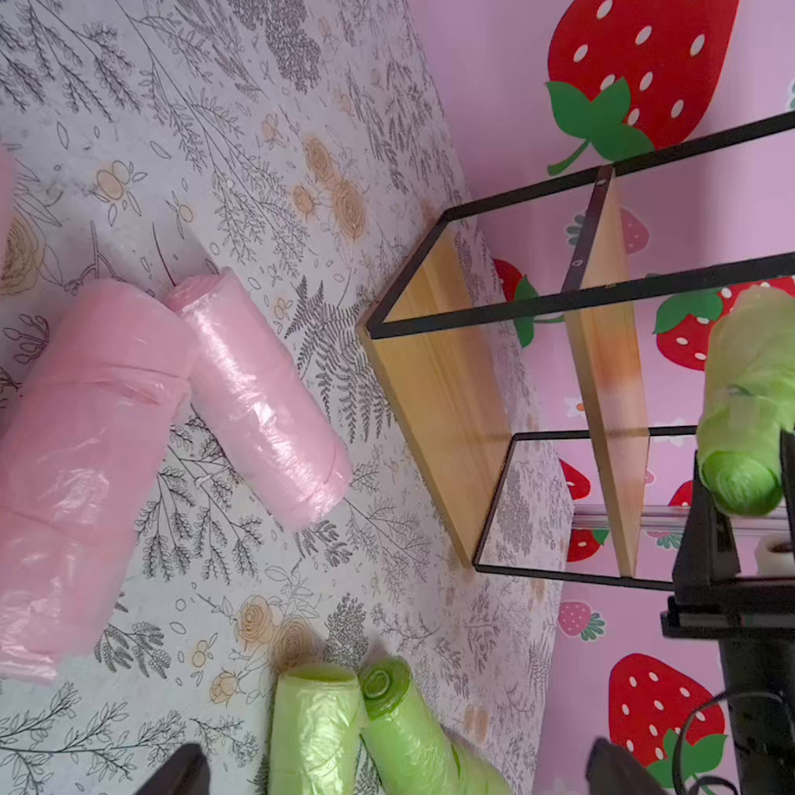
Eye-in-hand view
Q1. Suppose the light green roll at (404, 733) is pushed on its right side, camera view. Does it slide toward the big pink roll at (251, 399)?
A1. Yes

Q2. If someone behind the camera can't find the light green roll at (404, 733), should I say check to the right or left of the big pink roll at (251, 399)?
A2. Right

